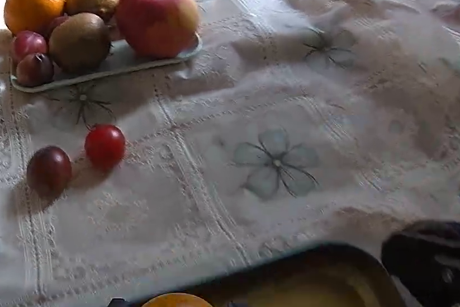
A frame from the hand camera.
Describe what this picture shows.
Assorted fruit sits on a pale tray and loose on a light patterned tablecloth, with part of a dark-rimmed container at the bottom edge.
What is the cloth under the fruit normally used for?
Covering and protecting a table
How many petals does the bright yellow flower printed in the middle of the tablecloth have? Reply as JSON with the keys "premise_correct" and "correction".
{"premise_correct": false, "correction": "The flower printed in the middle of the cloth is a grayish green, not bright yellow."}
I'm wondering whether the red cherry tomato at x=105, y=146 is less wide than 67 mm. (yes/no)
Yes.
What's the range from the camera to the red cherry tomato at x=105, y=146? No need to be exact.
331 mm.
